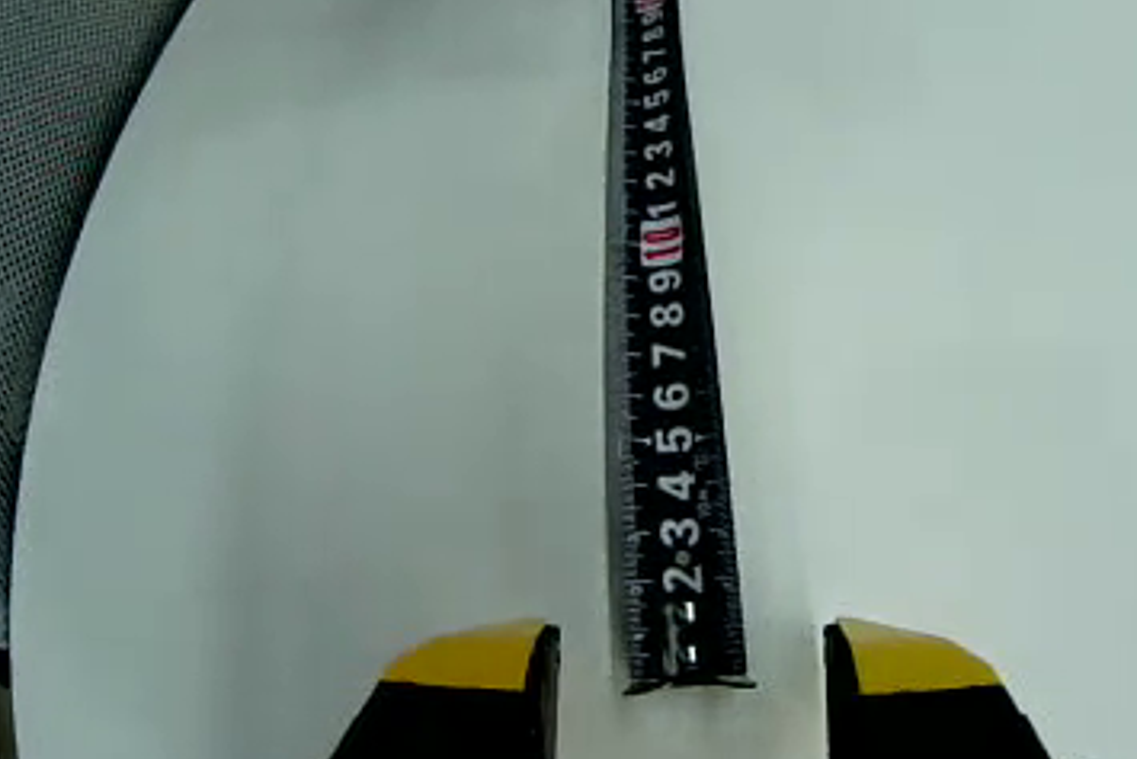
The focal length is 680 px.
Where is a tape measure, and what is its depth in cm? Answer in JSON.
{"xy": [670, 481], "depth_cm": 13.4}
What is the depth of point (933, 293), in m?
0.172
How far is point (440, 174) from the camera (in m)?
0.189
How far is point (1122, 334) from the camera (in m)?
0.166
